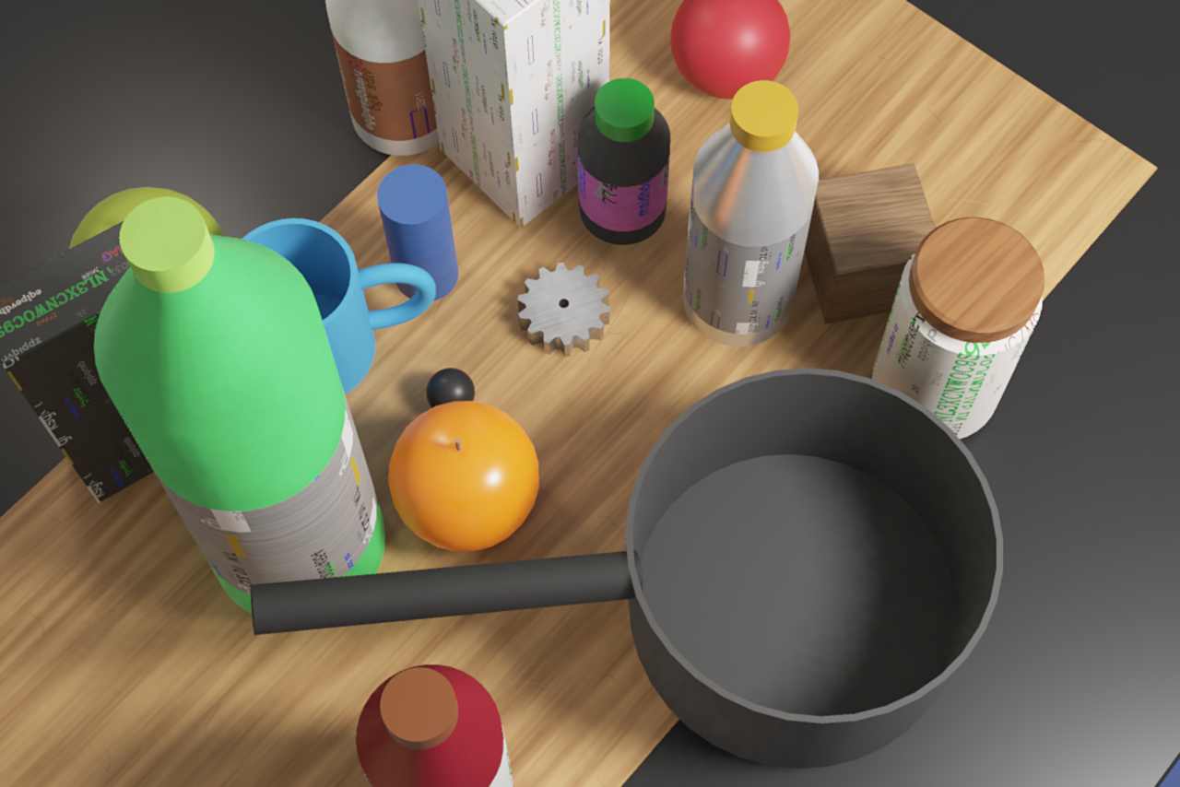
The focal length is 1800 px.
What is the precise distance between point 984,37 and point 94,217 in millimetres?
511

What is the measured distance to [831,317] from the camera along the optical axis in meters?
0.957

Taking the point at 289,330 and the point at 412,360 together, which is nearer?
the point at 289,330

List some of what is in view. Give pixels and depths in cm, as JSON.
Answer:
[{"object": "ball", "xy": [449, 387], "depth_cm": 92.2}, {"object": "cylinder", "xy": [418, 225], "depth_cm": 89.8}]

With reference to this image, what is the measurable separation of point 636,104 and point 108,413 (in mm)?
299

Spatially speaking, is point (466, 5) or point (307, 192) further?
point (307, 192)

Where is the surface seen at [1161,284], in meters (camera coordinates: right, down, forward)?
(0.309, -0.059, 0.974)

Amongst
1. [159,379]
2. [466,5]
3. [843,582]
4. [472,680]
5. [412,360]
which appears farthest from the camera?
[412,360]

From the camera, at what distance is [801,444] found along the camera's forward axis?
0.916 meters

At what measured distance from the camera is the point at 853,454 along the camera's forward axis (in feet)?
2.992

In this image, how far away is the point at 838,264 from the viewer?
915 millimetres

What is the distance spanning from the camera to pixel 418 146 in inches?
39.57

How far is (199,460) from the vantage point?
705mm

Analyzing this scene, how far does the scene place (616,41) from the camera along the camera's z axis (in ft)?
3.419

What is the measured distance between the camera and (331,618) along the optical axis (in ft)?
2.550

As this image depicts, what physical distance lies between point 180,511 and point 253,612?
0.058 metres

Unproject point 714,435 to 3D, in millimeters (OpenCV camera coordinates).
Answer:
(61, 21, 882)

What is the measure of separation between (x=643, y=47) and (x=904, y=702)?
0.436 metres
